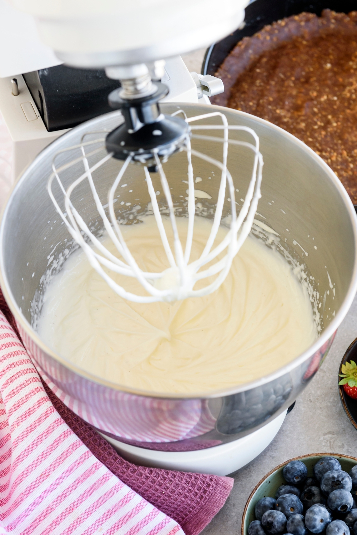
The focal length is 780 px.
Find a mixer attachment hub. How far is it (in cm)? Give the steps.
Location: (145, 128)
Edge pixels: (109, 101), (180, 148)
Apparent size = √((180 - 109)² + (148 - 101)²) = 85 px
Physical size ≈ 3.9 cm
Distance = focal length × physical size / apparent size = 780 × 3.9 / 85 = 35.8 cm
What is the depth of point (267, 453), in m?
0.54
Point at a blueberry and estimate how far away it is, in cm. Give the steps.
Location: (335, 481)
Edge pixels: (320, 484), (350, 479)
Apparent size = √((350 - 320)² + (484 - 479)²) = 30 px
Physical size ≈ 1.9 cm
Distance = focal length × physical size / apparent size = 780 × 1.9 / 30 = 49.4 cm
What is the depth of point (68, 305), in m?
0.58
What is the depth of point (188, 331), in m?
0.54
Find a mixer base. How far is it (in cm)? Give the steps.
Location: (205, 457)
Edge pixels: (128, 460), (271, 441)
Apparent size = √((271 - 128)² + (460 - 441)²) = 144 px
Physical size ≈ 9.2 cm
Distance = focal length × physical size / apparent size = 780 × 9.2 / 144 = 49.8 cm
